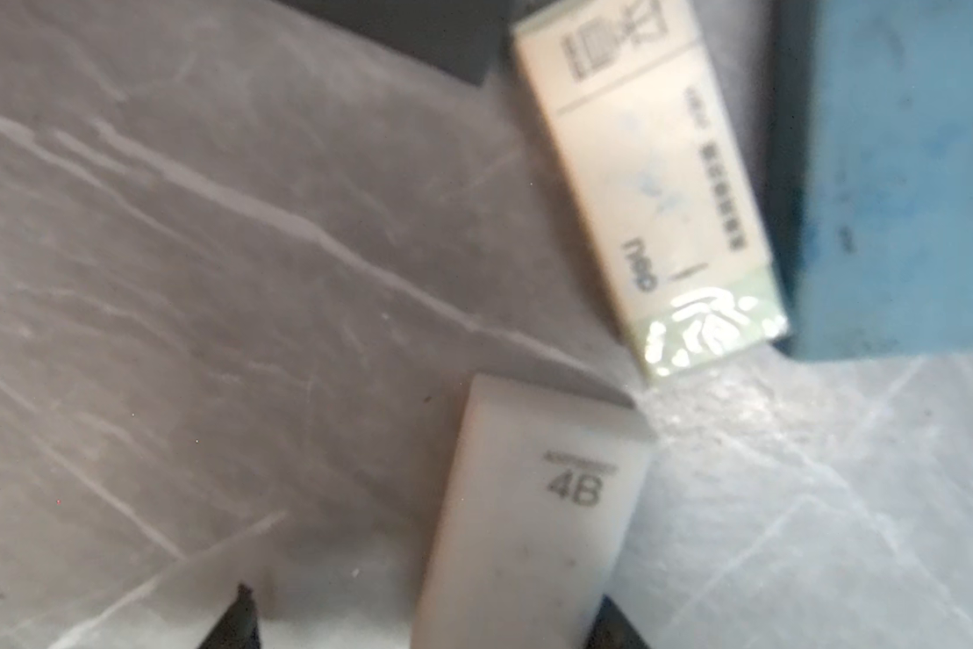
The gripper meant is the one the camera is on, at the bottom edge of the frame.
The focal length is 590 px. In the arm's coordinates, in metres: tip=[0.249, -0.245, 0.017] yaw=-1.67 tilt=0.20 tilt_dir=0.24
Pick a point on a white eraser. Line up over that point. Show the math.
White eraser: at (530, 544)
Where the gripper would land: (423, 630)
Error right in the image ≈ 0.015 m
Error up in the image ≈ 0.022 m
Image right, in the arm's axes = (cos(yaw), sin(yaw)) = (cos(-1.67), sin(-1.67)) = (-0.099, -0.995)
Image up, in the arm's axes = (-sin(yaw), cos(yaw)) = (0.995, -0.099)
Move = error right × image right + error up × image up = 0.015 × (-0.099, -0.995) + 0.022 × (0.995, -0.099) = (0.020, -0.017) m
New position = tip + move = (0.249, -0.245) + (0.020, -0.017) = (0.269, -0.262) m
Distance to move = √(0.020² + (-0.017)²) = 0.026 m
Lined up to begin with (within 0.02 m)? 0.026 ≥ 0.02, so no
